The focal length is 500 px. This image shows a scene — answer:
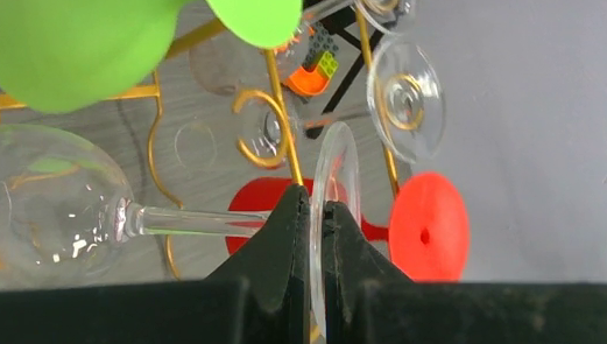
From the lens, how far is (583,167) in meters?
0.773

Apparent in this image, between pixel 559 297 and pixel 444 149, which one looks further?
pixel 444 149

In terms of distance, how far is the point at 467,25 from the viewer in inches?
32.72

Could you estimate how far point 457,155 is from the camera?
89.8 centimetres

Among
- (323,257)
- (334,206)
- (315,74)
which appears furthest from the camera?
(315,74)

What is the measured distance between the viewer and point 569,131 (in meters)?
0.773

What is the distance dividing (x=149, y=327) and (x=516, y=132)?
2.874 feet

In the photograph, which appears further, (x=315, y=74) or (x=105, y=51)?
(x=315, y=74)

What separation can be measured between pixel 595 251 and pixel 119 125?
2.403 feet

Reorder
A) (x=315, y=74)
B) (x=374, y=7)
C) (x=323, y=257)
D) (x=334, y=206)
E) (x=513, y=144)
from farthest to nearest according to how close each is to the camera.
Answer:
(x=513, y=144) > (x=315, y=74) > (x=374, y=7) > (x=334, y=206) > (x=323, y=257)

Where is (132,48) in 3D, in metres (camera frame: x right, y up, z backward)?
(-0.087, 0.063, -0.258)

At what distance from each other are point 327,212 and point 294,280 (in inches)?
1.59

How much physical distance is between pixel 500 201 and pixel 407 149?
64.3 centimetres

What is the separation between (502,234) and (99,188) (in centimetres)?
82.2

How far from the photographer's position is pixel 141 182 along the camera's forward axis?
0.545 m

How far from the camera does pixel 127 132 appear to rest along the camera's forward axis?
0.539m

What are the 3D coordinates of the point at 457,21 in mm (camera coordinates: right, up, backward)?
(267, 260, -841)

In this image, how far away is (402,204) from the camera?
28.6cm

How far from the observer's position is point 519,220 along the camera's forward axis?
33.75 inches

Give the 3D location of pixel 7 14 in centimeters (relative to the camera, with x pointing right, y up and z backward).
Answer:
(-15.4, 8.2, -26.5)

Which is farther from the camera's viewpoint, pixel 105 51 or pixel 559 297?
pixel 105 51

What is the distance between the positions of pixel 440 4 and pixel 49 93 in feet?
2.389

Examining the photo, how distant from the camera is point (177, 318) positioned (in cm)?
3.4
